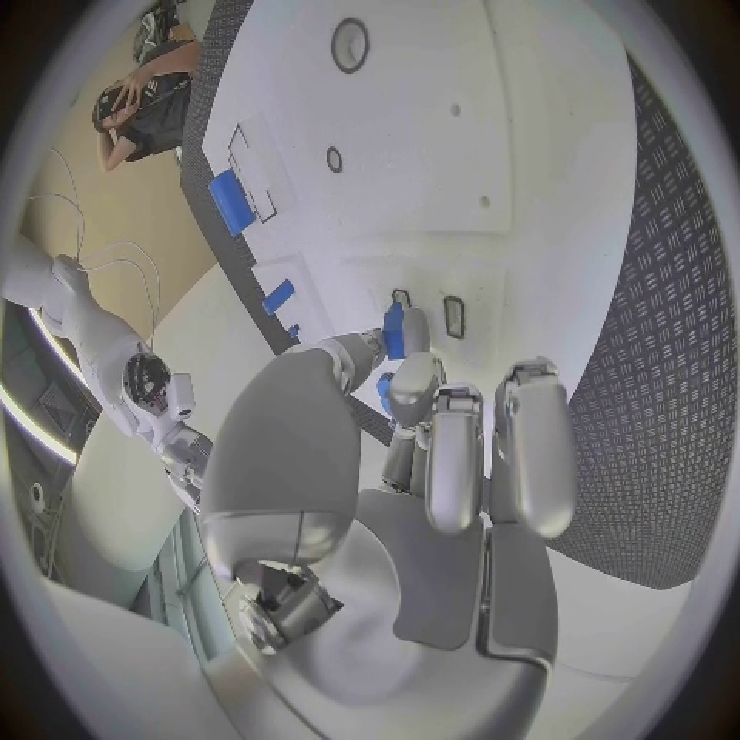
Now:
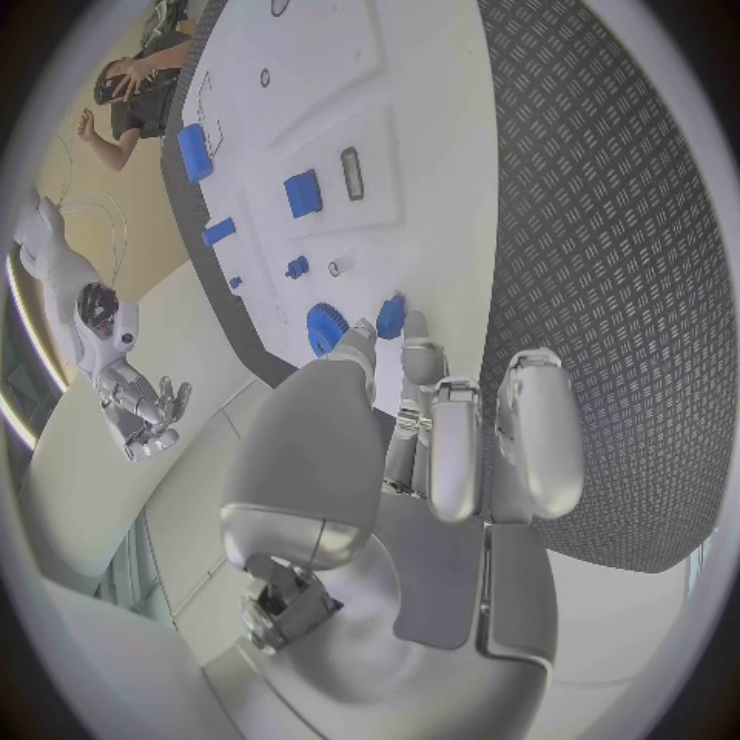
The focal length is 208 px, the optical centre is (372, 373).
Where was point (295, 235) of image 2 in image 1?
[373, 322]
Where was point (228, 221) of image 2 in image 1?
[286, 283]
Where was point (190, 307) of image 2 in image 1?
[224, 308]
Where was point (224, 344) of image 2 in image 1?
[260, 339]
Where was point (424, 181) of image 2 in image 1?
[524, 345]
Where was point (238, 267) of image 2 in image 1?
[296, 317]
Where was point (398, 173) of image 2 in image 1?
[502, 332]
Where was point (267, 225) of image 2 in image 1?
[335, 299]
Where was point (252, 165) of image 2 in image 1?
[315, 240]
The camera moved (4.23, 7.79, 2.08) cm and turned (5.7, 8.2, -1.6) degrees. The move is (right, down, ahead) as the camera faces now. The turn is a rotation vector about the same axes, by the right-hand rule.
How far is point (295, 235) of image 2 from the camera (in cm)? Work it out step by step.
In image 1: (373, 322)
Lens distortion: too large to triangulate
Estimated depth: about 15.8 cm
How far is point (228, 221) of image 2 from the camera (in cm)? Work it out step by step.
In image 1: (286, 283)
Lens distortion: too large to triangulate
Estimated depth: about 18.0 cm
